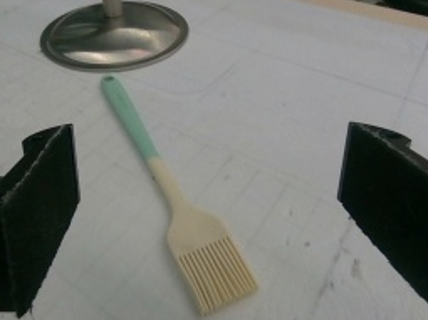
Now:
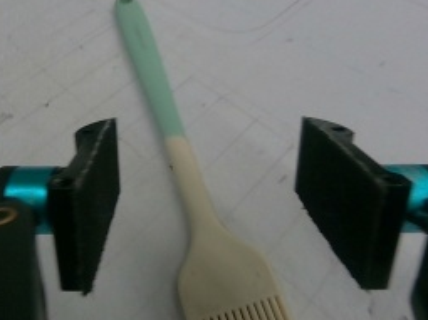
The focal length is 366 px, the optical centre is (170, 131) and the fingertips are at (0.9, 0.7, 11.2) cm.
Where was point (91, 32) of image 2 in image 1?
[86, 102]
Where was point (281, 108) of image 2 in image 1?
[222, 137]
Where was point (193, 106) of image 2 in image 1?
[164, 140]
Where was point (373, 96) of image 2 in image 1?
[281, 124]
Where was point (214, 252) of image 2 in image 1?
[188, 219]
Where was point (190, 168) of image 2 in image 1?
[165, 176]
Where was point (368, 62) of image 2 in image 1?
[277, 105]
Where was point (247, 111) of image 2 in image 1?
[199, 140]
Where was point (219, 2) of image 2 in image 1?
[173, 75]
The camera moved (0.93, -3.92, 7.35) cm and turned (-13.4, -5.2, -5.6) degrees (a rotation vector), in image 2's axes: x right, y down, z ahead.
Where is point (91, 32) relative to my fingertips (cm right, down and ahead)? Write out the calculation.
In image 1: (86, 102)
Lens distortion: small
With the camera's turn undone = (86, 102) rotated by (13.4, 5.2, 5.6) degrees = (125, 7)
Disparity in x = 125 - 91 = 34 px
Pixels from centre = 125 - 170 = -45 px
Depth = (focal length * move right - pixels from centre * move ahead) / disparity = (366 * 0.93 - (-45) * 7.35) / 34 = (340.38 - (-330.75)) / 34 = 671.13 / 34 = 19.7 cm
Right of the camera = (x - centre x) * depth / focal length = (91 - 170) * 19.7 / 366 = -4.3 cm
Down from the camera = (y - centre y) * depth / focal length = (32 - 131) * 19.7 / 366 = -5.3 cm
Offset = (right, down, depth) - fingertips = (-4.3, -5.3, 19.7) - (0.9, 0.7, 11.2) = (-5.2, -6.0, 8.5) cm
If I closed now, would that point be between the fingertips? no
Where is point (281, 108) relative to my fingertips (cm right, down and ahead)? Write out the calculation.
In image 1: (222, 137)
Lens distortion: small
With the camera's turn undone = (222, 137) rotated by (13.4, 5.2, 5.6) degrees = (262, 57)
Disparity in y = 57 - 108 = -51 px
Pixels from centre = 57 - 131 = -74 px
Depth = (focal length * move down - pixels from centre * move ahead) / disparity = (366 * (-3.92) - (-74) * 7.35) / (-51) = (-1434.72 - (-543.9)) / (-51) = -890.82 / (-51) = 17.5 cm
Right of the camera = (x - centre x) * depth / focal length = (281 - 170) * 17.5 / 366 = 5.3 cm
Down from the camera = (y - centre y) * depth / focal length = (108 - 131) * 17.5 / 366 = -1.1 cm
Offset = (right, down, depth) - fingertips = (5.3, -1.1, 17.5) - (0.9, 0.7, 11.2) = (4.4, -1.8, 6.3) cm
If I closed now, would that point be between the fingertips? no
